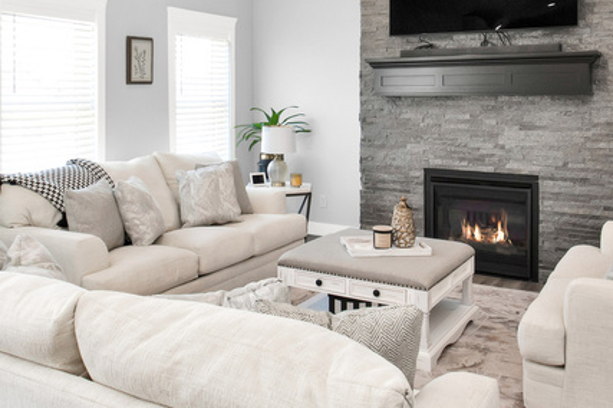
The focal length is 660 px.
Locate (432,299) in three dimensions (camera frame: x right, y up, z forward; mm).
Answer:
(621, -448, 3468)

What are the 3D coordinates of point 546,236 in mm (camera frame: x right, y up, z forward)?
(1783, -202, 5167)

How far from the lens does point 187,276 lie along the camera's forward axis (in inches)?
156

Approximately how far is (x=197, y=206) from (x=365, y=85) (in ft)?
6.68

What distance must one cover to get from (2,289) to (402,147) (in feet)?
14.0

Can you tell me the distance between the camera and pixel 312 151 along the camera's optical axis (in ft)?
21.2

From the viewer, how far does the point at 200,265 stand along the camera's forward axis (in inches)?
160

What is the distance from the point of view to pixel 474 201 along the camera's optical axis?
5451 mm

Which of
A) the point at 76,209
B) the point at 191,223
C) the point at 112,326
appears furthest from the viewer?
the point at 191,223

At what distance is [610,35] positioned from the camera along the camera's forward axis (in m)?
4.81

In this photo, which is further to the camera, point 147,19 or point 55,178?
point 147,19

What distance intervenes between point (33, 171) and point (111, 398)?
3176 millimetres

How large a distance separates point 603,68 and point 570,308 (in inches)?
105

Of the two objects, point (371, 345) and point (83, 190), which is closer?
point (371, 345)

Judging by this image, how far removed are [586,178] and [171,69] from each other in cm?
342

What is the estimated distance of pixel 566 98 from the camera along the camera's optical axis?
4.99 meters

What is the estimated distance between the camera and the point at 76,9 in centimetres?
466

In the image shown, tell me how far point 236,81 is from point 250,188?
5.56 ft

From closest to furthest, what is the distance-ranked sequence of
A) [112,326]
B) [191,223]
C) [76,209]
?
[112,326], [76,209], [191,223]

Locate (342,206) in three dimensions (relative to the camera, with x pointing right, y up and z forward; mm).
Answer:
(329, 17, 6438)

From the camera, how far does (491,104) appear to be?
5.23 m

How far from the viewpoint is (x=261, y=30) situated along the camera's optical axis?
658 centimetres

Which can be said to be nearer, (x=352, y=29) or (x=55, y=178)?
(x=55, y=178)
